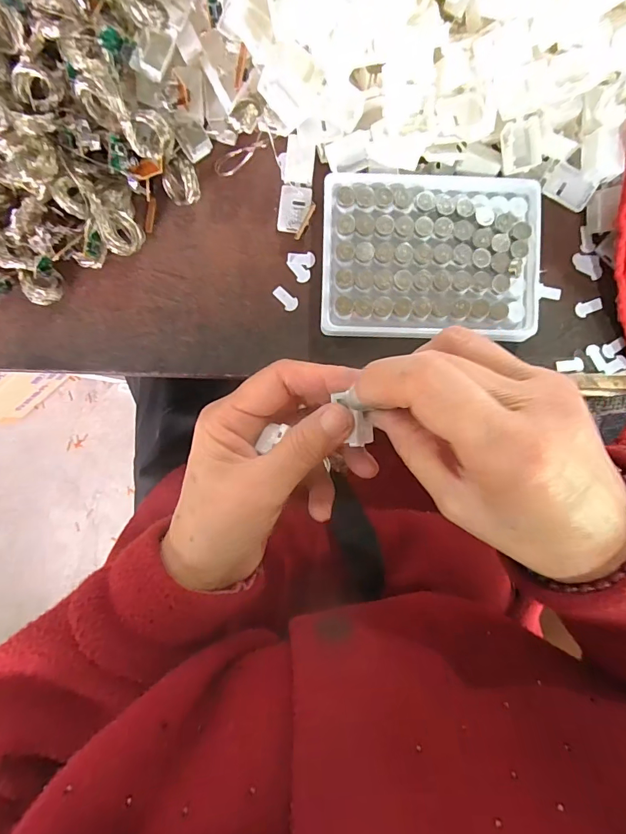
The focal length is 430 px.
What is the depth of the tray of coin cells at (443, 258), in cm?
26.0
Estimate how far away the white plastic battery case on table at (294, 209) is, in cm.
26.8
